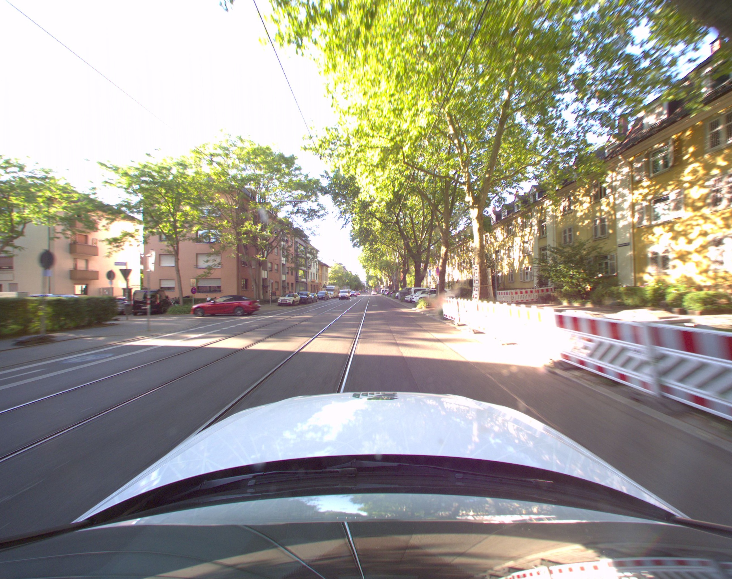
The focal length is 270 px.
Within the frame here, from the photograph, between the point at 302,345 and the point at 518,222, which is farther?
the point at 518,222

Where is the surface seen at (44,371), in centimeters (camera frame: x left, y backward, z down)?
(695, -583, 174)

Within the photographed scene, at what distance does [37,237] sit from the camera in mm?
28833

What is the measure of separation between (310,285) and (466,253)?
39.0m

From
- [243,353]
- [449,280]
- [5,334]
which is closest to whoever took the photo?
[243,353]

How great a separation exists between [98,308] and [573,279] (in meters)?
28.2

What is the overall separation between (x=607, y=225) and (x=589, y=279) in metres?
4.68

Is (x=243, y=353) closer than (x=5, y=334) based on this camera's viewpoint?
Yes

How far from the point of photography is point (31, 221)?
82.3 ft

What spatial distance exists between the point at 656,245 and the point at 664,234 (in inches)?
28.2

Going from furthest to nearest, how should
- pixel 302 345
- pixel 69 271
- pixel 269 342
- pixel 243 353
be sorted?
pixel 69 271, pixel 269 342, pixel 302 345, pixel 243 353

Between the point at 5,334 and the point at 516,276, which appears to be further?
the point at 516,276

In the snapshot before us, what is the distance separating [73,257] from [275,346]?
38429 millimetres

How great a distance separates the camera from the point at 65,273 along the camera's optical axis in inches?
1169

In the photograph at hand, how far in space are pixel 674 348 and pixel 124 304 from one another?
22.5 meters

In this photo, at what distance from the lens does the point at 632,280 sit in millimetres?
18011

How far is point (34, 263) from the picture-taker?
2884 centimetres

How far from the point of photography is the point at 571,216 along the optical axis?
2413 centimetres

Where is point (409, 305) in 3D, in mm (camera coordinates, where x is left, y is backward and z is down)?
(-3959, -28048, 1777)

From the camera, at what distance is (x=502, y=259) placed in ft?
120

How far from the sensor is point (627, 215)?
720 inches

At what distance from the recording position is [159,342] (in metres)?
8.87

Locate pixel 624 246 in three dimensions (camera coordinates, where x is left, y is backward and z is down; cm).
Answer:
(-1715, -1853, -279)
